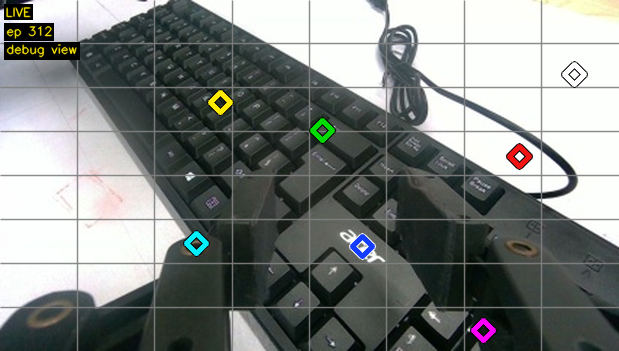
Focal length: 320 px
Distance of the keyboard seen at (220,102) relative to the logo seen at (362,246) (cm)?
13.2
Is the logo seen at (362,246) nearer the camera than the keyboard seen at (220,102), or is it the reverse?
logo
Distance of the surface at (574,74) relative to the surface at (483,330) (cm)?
25.4
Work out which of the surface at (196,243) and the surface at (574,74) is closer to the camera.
surface at (196,243)
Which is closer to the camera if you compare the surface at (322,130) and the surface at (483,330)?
surface at (483,330)
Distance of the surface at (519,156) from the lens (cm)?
18.8
